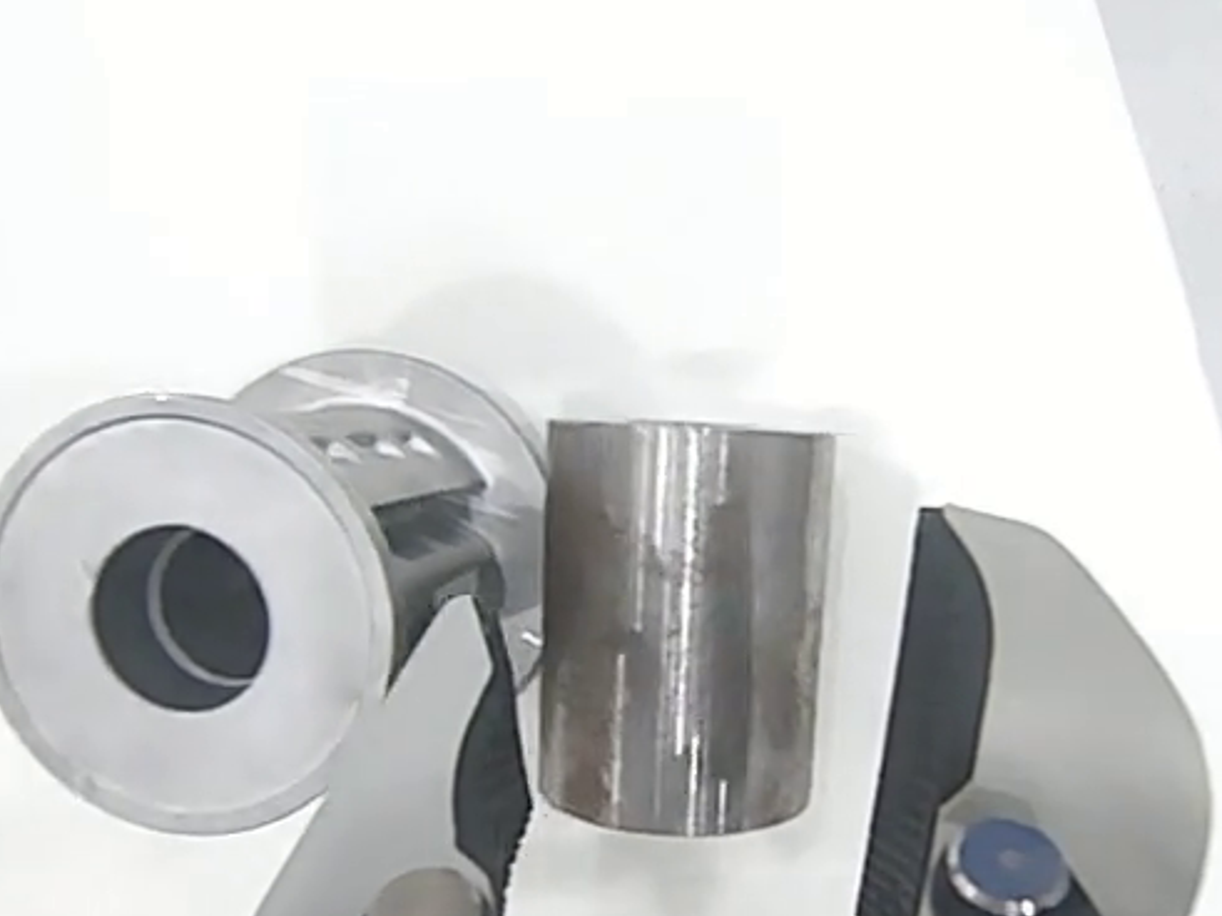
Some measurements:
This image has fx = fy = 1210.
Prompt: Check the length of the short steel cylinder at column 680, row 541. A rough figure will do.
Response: approximately 5 centimetres

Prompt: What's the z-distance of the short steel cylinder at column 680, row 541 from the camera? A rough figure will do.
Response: approximately 14 centimetres

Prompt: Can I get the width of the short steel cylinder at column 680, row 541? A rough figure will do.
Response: approximately 3 centimetres

